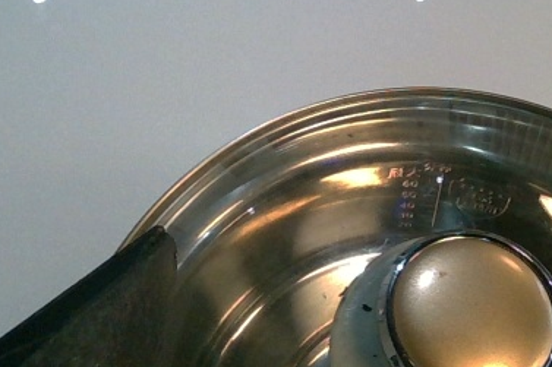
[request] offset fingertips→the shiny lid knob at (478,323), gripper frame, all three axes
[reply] right: 1.7cm, then down: 3.2cm, then forward: 1.2cm
